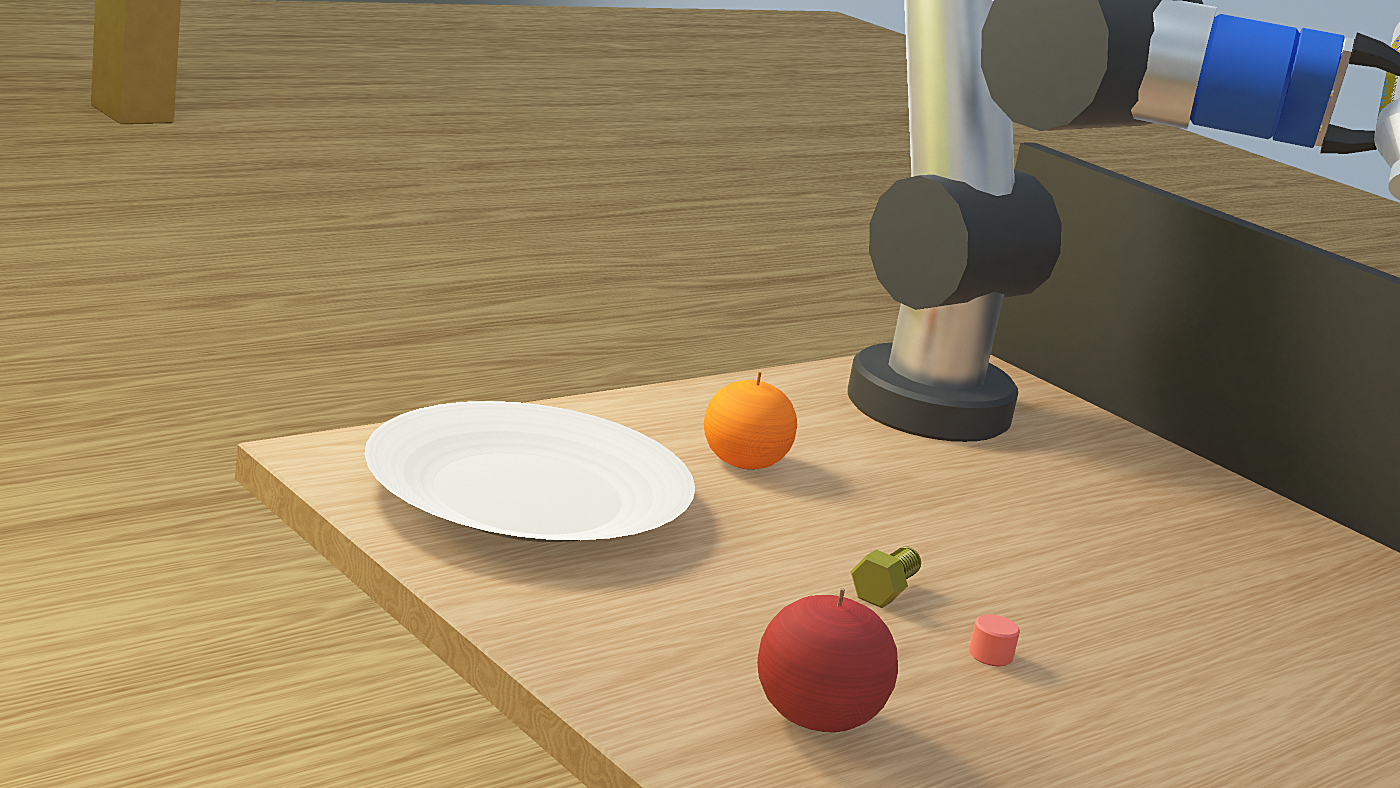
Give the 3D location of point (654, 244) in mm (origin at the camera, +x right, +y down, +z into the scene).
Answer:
(-99, -324, 4101)

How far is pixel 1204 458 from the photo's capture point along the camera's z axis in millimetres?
1567

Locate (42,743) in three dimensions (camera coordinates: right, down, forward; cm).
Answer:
(-70.2, 37.3, 201.8)

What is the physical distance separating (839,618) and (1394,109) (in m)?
0.498

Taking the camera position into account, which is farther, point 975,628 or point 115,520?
point 115,520

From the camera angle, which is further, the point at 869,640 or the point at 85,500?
the point at 85,500

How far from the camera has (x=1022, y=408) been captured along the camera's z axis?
5.286 feet

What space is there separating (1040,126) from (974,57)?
9.58 inches

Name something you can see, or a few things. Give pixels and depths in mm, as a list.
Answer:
- bolt [884,575]: 1206 mm
- cylinder [994,640]: 1158 mm

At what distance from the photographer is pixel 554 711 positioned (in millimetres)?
1038

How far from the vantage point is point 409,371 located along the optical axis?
3.183 metres

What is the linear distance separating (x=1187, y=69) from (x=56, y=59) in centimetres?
413.0

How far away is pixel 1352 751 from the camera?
1135mm

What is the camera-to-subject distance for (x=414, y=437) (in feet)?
4.306

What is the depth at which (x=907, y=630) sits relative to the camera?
1.191m

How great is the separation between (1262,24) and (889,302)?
2754mm

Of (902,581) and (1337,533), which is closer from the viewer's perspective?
(902,581)

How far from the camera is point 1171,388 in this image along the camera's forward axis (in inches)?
64.17
